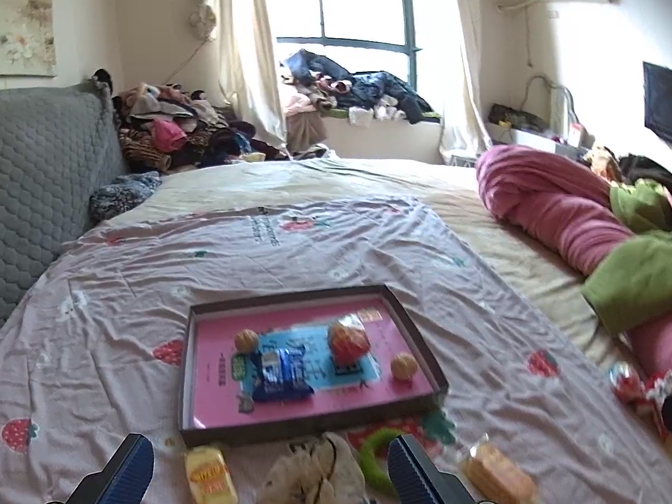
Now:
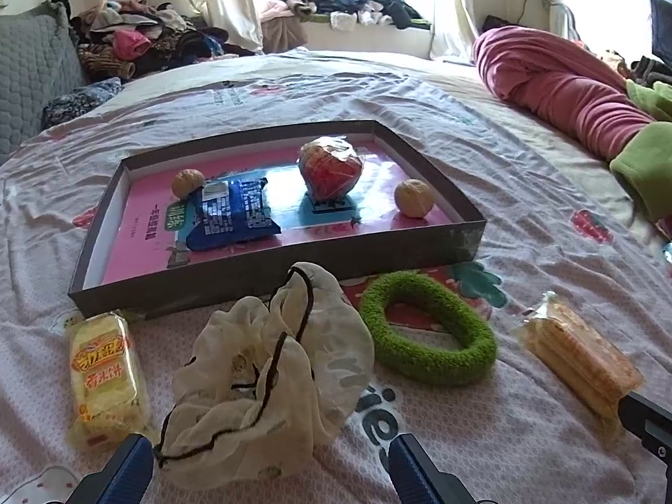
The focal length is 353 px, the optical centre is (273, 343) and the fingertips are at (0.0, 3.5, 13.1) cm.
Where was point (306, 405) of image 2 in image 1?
out of view
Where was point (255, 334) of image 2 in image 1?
[304, 471]
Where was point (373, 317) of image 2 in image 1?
[367, 459]
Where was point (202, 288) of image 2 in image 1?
[264, 433]
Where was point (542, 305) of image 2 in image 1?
[475, 446]
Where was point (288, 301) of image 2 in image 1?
[322, 455]
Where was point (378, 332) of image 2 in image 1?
[370, 469]
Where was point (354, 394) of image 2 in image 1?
[354, 501]
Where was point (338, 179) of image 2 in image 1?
[353, 356]
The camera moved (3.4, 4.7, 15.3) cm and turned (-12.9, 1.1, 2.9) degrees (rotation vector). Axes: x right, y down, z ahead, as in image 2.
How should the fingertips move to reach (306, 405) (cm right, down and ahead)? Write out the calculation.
Match in image 1: out of view, so can't triangulate
Depth by eye ≈ 12.5 cm
Right of the camera = (x - centre x) * depth / focal length = (306 - 273) * 12.5 / 353 = 1.2 cm
Down from the camera = (y - centre y) * depth / focal length = (405 - 343) * 12.5 / 353 = 2.2 cm
Offset = (right, down, depth) - fingertips = (1.2, 2.2, 12.5) - (0.0, 3.5, 13.1) = (1.2, -1.3, -0.6) cm
Between the fingers? maybe
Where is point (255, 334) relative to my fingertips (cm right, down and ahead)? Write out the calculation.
Match in image 1: (304, 471)
Lens distortion: too large to triangulate
Depth by eye ≈ 16.4 cm
Right of the camera = (x - centre x) * depth / focal length = (255 - 273) * 16.4 / 353 = -0.8 cm
Down from the camera = (y - centre y) * depth / focal length = (334 - 343) * 16.4 / 353 = -0.4 cm
Offset = (right, down, depth) - fingertips = (-0.8, -0.4, 16.4) - (0.0, 3.5, 13.1) = (-0.8, -3.9, 3.3) cm
Between the fingers? no
